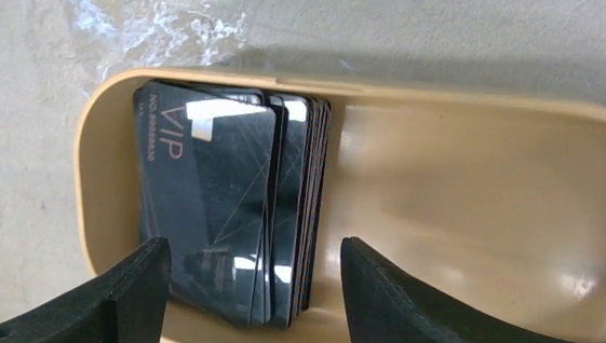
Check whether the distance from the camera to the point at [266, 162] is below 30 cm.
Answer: Yep
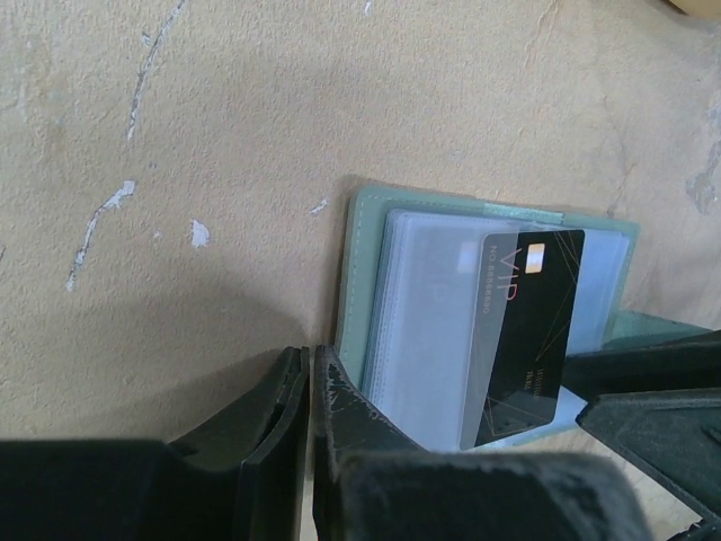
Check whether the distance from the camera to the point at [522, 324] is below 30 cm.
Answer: Yep
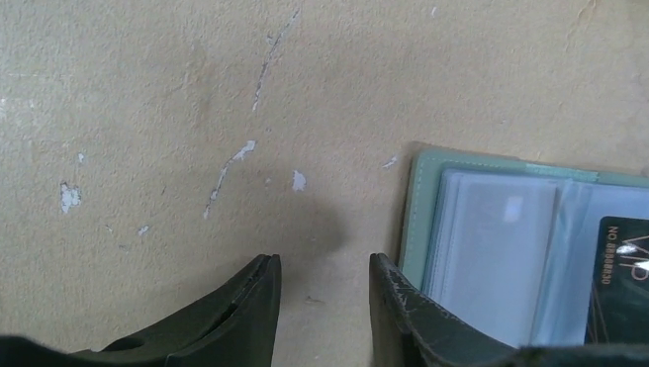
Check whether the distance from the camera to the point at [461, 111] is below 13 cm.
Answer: Nope
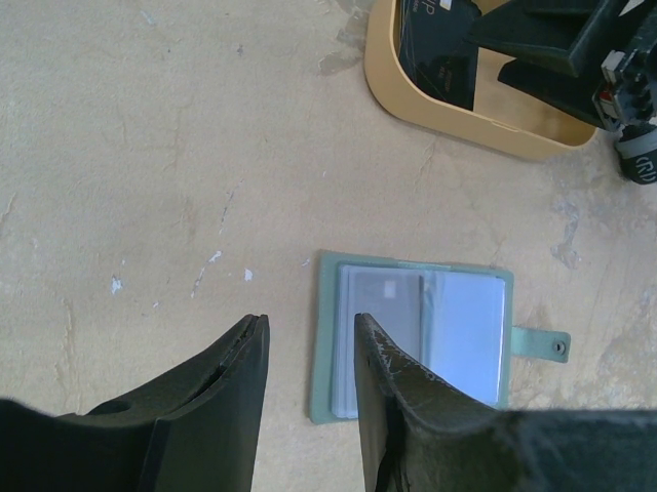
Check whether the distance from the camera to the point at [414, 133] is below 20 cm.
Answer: Nope
